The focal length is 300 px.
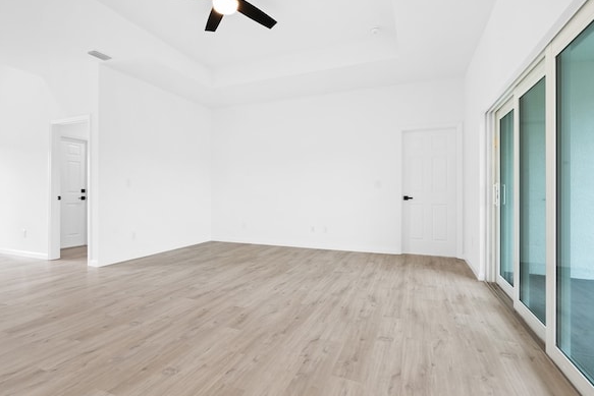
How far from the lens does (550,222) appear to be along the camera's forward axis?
6.32 feet

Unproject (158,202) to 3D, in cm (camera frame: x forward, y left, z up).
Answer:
(534, 251, -7)

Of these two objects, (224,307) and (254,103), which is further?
(254,103)

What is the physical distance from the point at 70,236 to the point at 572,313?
7598mm

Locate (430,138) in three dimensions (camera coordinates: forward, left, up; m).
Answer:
(5.13, -2.28, 1.01)

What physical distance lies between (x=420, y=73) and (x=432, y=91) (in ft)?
1.53

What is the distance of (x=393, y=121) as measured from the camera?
525 cm

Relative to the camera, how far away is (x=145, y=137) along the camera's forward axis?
502 cm

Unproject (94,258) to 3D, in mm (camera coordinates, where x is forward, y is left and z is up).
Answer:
(4359, 3001, -888)

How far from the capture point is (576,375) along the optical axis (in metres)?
1.66

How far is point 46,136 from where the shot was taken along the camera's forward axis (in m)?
4.91

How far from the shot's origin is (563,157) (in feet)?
6.11

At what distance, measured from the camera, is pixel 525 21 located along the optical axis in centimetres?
221

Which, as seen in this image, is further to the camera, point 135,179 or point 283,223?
point 283,223

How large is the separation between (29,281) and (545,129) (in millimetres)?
5479

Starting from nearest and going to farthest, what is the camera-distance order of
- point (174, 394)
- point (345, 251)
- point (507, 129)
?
1. point (174, 394)
2. point (507, 129)
3. point (345, 251)

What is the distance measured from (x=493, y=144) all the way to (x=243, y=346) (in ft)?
11.7

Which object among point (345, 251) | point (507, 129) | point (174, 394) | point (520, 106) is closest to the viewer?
point (174, 394)

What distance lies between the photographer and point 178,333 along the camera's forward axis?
2.30m

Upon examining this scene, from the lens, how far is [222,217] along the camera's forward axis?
662cm

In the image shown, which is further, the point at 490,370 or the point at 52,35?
the point at 52,35

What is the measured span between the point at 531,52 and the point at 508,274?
7.10 ft

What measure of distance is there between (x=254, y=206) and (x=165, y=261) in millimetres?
2174
